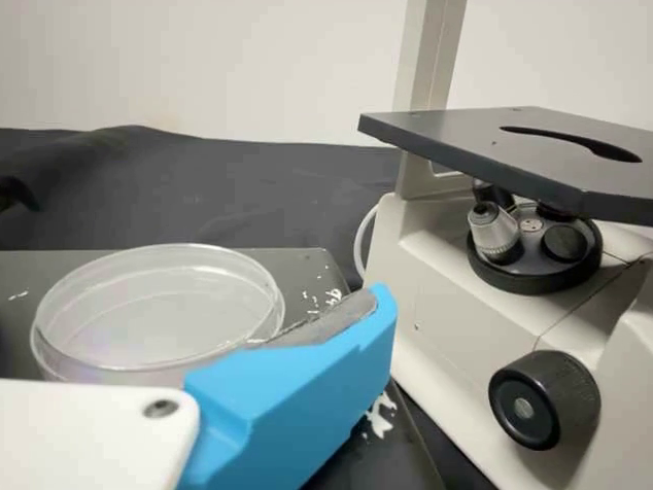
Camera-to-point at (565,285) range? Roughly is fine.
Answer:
27 centimeters.
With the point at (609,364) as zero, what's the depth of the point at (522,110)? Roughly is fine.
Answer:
15 centimeters.
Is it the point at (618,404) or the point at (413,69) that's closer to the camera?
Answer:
The point at (618,404).
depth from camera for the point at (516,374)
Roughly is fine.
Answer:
22 centimeters.
